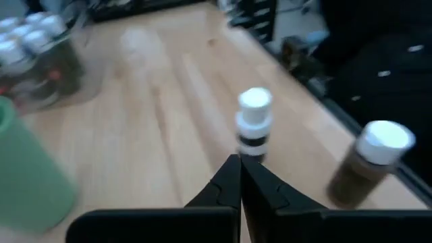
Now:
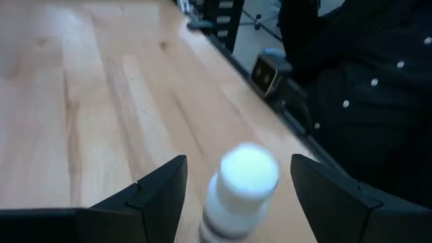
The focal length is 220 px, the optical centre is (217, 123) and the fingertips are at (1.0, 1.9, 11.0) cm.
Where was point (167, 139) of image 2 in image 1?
[216, 104]
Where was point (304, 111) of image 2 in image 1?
[322, 79]
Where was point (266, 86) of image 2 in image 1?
[289, 62]
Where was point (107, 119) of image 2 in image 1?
[177, 97]
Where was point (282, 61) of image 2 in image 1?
[300, 42]
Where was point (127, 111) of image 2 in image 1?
[189, 90]
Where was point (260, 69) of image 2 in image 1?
[287, 51]
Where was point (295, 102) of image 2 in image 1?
[314, 73]
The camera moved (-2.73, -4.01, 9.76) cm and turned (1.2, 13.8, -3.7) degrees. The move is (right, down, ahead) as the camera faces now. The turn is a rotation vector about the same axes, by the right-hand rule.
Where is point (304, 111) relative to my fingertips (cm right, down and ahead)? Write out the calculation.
Match in image 1: (322, 79)
Lens distortion: small
Without the rotation = (322, 79) rotated by (-1.2, -13.8, 3.7) degrees = (265, 92)
Shift in x = 265 - 304 = -39 px
Pixels from centre = 265 - 217 = 48 px
Depth = (focal length * move right - pixels from centre * move ahead) / shift = (220 * (-2.73) - 48 * 9.76) / (-39) = (-600.6 - 468.48) / (-39) = -1069.08 / (-39) = 27.4 cm
Right of the camera = (x - centre x) * depth / focal length = (304 - 217) * 27.4 / 220 = 10.8 cm
Down from the camera = (y - centre y) * depth / focal length = (111 - 123) * 27.4 / 220 = -1.5 cm
From the fingertips = (right, down, depth) - fingertips = (10.8, -1.5, 27.4) - (1.0, 1.9, 11.0) = (9.8, -3.4, 16.4) cm
Is that point where the fingertips would close? no
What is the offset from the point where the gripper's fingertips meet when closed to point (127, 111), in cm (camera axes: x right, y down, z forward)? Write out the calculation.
Match in image 1: (189, 90)
Lens distortion: small
Without the rotation = (189, 90) rotated by (-1.2, -13.8, 3.7) degrees = (135, 89)
Shift in y = 89 - 111 = -22 px
Pixels from centre = 89 - 123 = -34 px
Depth = (focal length * move down - pixels from centre * move ahead) / shift = (220 * (-4.01) - (-34) * 9.76) / (-22) = (-882.2 - (-331.84)) / (-22) = -550.36 / (-22) = 25.0 cm
Right of the camera: about -10.3 cm
Down from the camera: about -1.5 cm
From the fingertips = (right, down, depth) - fingertips = (-10.3, -1.5, 25.0) - (1.0, 1.9, 11.0) = (-11.3, -3.4, 14.0) cm
Is that point where the fingertips would close? no
